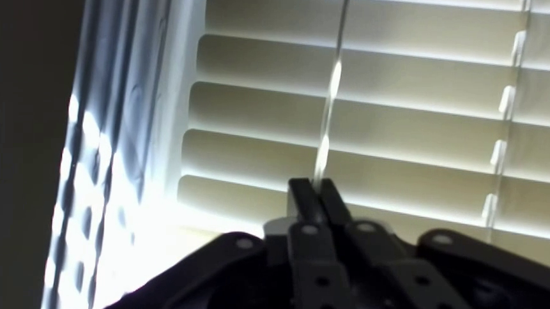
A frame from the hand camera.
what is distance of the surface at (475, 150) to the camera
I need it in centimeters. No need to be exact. 20 centimeters
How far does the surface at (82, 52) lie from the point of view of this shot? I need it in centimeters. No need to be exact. 18 centimeters
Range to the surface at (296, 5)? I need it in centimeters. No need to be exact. 20 centimeters
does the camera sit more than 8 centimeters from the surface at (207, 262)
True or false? true
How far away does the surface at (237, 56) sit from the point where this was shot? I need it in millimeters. 206 millimeters
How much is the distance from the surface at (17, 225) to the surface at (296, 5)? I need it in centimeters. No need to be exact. 15 centimeters
